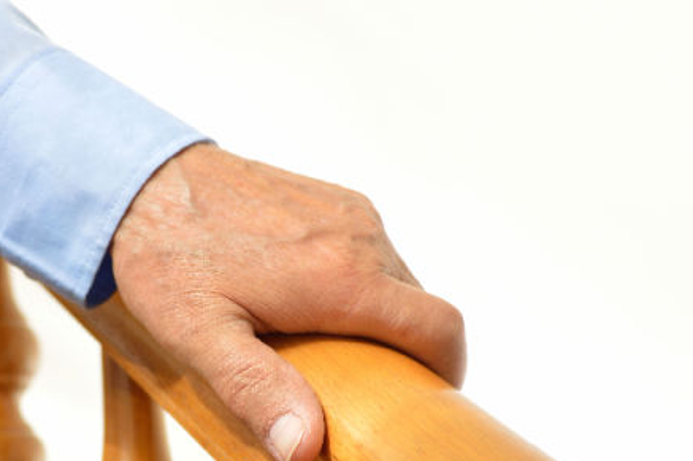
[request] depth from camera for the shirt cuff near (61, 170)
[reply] About 61.0 cm.
